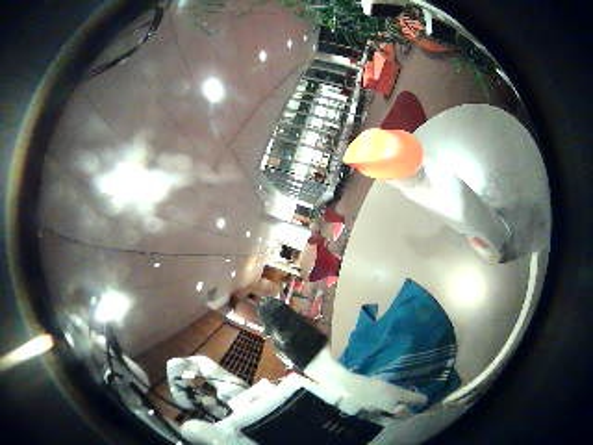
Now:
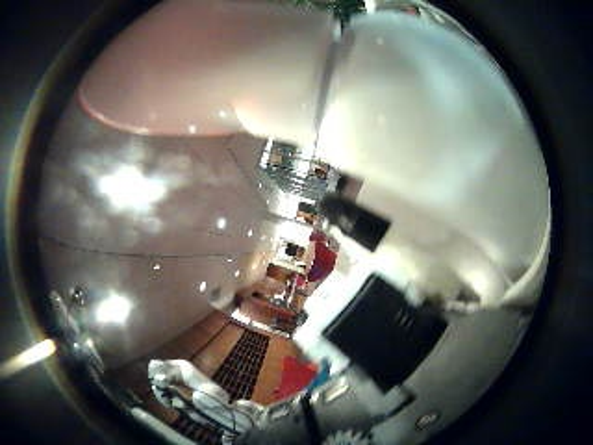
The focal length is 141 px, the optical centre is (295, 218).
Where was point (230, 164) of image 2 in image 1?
[231, 165]
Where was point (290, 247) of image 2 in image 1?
[284, 249]
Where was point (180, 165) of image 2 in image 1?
[180, 166]
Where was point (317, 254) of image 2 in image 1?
[318, 256]
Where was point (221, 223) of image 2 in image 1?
[220, 223]
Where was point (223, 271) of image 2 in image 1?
[220, 271]
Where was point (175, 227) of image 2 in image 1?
[175, 226]
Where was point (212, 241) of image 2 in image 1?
[211, 241]
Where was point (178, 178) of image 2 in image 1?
[179, 179]
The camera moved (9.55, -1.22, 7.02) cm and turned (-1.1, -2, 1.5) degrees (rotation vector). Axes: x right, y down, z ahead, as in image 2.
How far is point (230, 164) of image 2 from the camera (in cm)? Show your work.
Match in image 1: (231, 165)
Lens distortion: too large to triangulate
Estimated depth ≈ 314.0 cm
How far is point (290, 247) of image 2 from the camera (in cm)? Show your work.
Match in image 1: (284, 249)
Lens distortion: small
With the camera's turn undone = (284, 249) rotated by (1.1, 2, -1.5) degrees = (290, 246)
Disparity in y = 246 − 247 = -1 px, too small to triangulate
Estimated depth ≈ 619.7 cm
